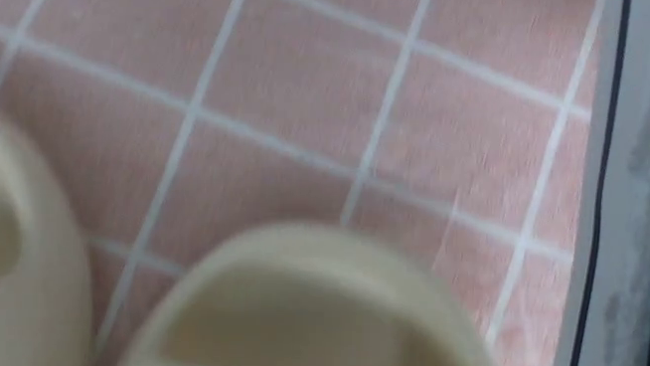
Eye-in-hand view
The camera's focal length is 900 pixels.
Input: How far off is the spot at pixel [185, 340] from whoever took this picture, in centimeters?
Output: 20.8 centimeters.
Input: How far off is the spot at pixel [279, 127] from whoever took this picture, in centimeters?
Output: 25.2 centimeters.
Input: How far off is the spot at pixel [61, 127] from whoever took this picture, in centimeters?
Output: 25.0 centimeters.
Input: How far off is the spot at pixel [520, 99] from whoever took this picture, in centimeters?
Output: 25.6 centimeters.
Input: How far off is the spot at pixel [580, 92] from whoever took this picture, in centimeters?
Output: 25.7 centimeters.
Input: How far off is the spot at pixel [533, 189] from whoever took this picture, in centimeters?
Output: 25.0 centimeters.
